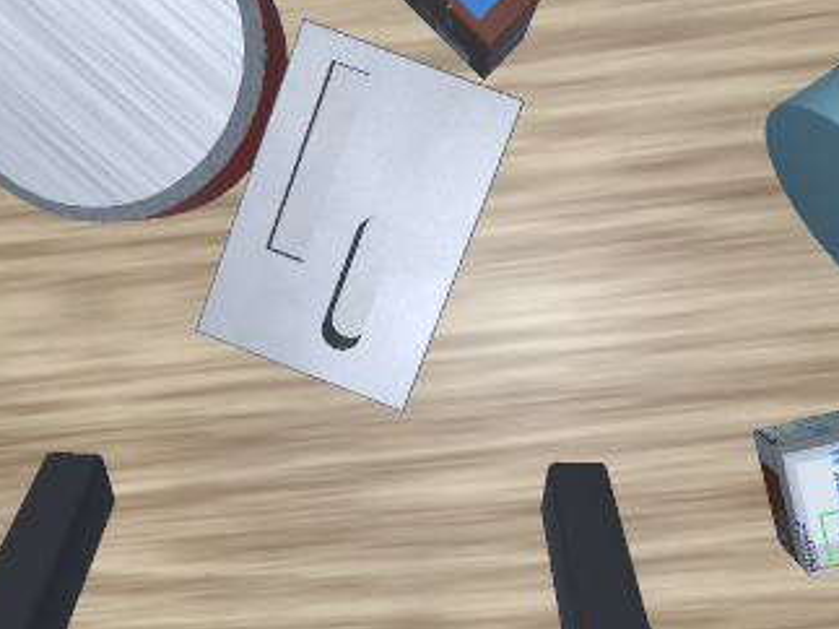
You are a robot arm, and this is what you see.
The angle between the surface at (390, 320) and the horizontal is 0 degrees.
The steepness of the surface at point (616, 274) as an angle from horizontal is 0 degrees.
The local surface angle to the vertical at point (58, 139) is 90 degrees.
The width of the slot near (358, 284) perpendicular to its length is 1 cm.
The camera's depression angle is 80 degrees.
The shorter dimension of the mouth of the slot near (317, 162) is 1 cm.
